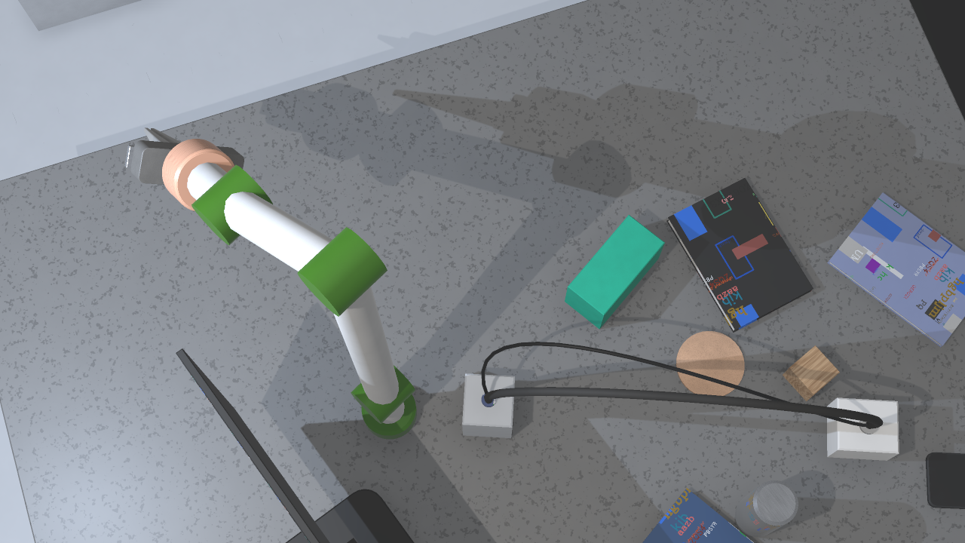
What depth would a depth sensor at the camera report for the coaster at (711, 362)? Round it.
1.9 meters.

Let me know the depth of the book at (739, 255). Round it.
1.9 meters.

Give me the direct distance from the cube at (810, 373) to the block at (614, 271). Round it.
0.3 meters.

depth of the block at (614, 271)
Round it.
1.8 meters.

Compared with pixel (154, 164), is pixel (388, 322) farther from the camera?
Yep.

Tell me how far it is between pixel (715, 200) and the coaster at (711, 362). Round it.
0.2 meters.

